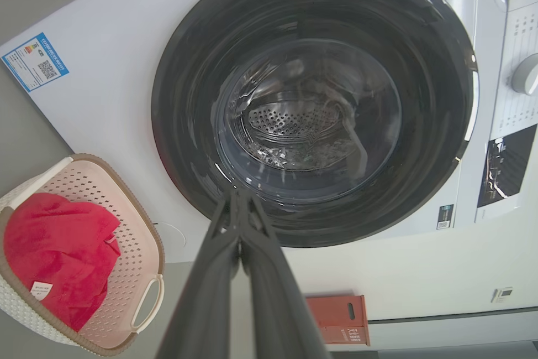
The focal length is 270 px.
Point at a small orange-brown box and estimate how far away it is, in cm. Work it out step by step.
Pixel: (338, 319)
Edge pixels: (336, 295), (339, 344)
Apparent size = √((339 − 336)² + (344 − 295)²) = 49 px
Physical size ≈ 26.7 cm
Distance from the camera = focal length × physical size / apparent size = 270 × 26.7 / 49 = 147.1 cm
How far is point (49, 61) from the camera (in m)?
0.429
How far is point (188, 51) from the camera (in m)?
0.367
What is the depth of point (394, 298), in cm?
136.6
